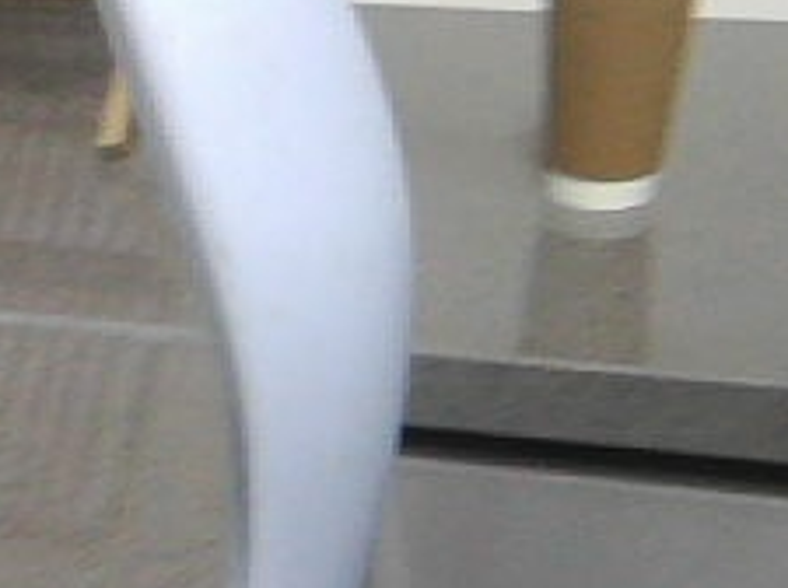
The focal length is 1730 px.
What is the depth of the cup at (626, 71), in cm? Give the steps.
Real size ≈ 6.6 cm
Opposite edges: (553, 70), (682, 73)
Apparent size = √((682 - 553)² + (73 - 70)²) = 129 px
Depth = focal length · real size / apparent size = 1730 · 6.6 / 129 = 88.5 cm
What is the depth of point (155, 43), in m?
0.103
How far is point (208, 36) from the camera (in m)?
0.104
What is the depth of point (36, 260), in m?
0.923
